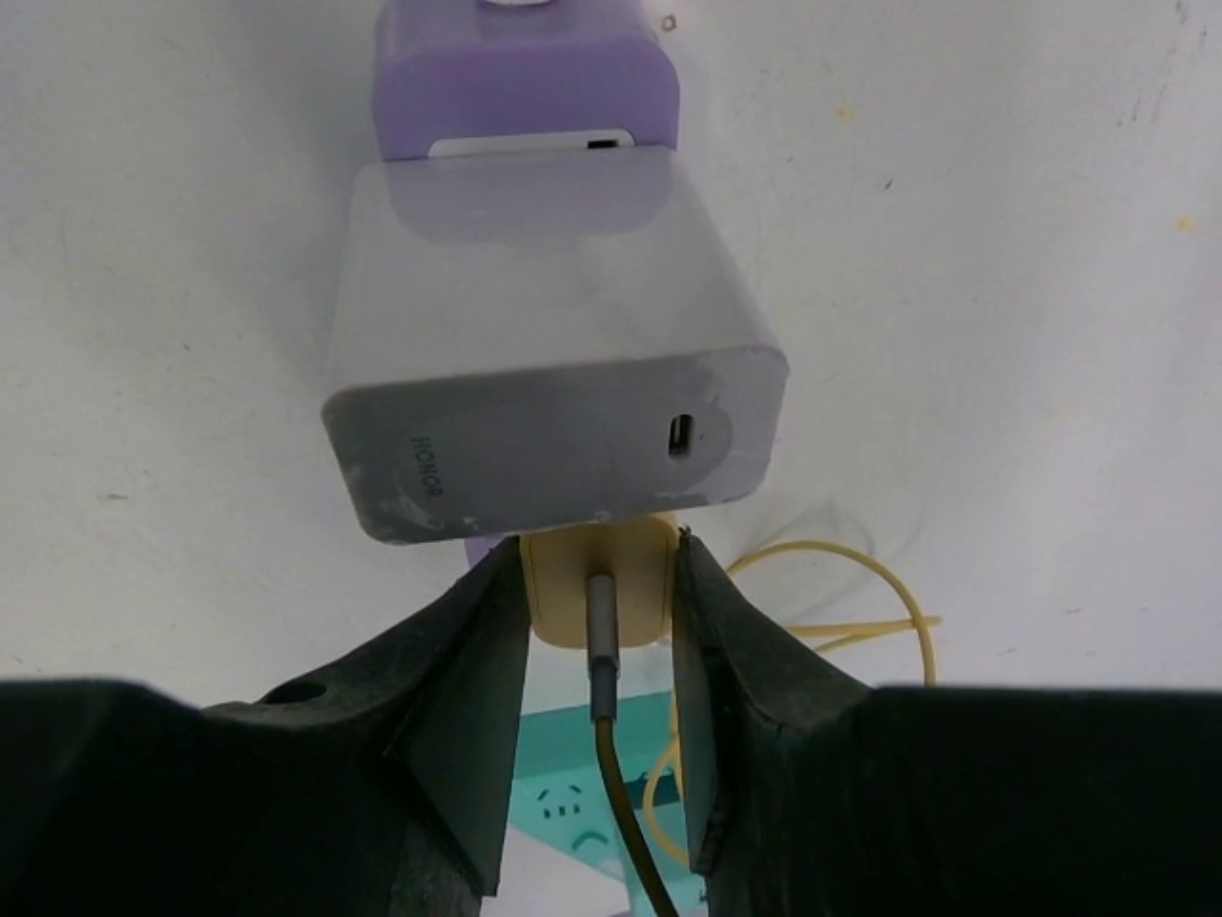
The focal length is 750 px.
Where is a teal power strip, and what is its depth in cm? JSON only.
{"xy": [558, 801], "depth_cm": 31.6}
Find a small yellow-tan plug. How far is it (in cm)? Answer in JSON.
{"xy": [634, 553], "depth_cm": 13.4}
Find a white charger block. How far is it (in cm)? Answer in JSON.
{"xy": [558, 354], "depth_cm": 8.1}
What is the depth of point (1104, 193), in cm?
18.3
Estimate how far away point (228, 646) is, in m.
0.250
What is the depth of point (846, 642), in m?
0.325
